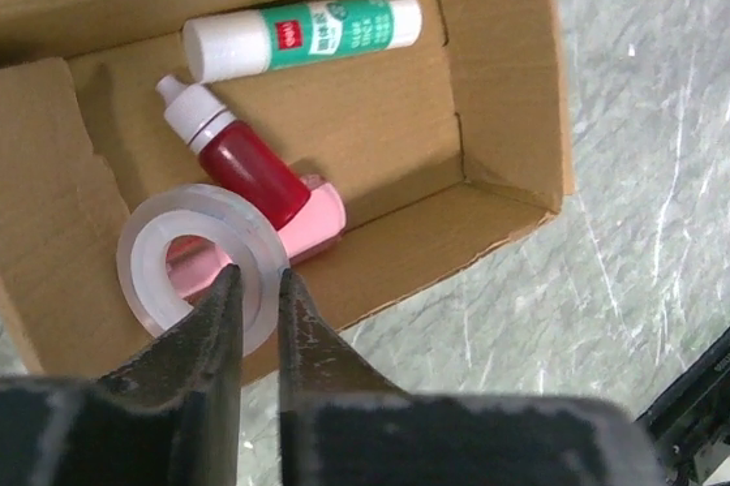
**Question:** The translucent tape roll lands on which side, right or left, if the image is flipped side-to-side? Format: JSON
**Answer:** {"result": "right"}

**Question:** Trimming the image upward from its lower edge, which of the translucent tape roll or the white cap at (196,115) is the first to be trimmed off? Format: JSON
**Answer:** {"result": "the translucent tape roll"}

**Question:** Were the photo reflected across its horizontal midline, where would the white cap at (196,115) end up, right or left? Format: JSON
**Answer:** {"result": "left"}

